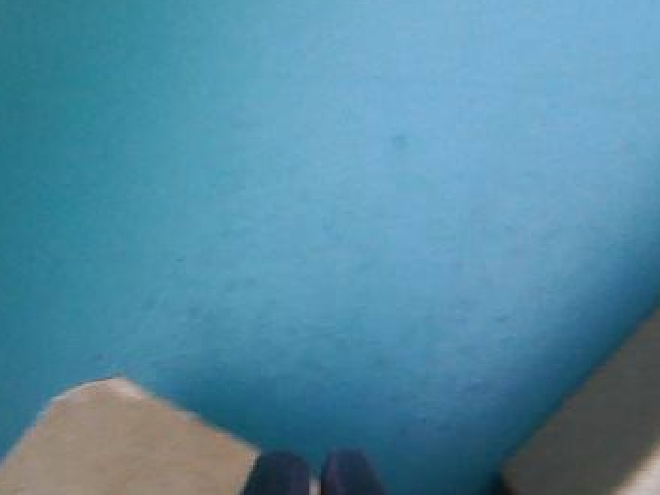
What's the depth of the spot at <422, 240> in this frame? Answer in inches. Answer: 11.2 inches
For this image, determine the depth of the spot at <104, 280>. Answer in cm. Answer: 28.5 centimetres
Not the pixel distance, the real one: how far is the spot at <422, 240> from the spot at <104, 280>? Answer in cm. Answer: 9.9 centimetres
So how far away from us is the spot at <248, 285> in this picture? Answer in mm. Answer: 284 millimetres
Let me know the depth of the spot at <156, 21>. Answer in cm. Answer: 29.5 centimetres
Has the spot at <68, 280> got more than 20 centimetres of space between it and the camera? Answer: yes
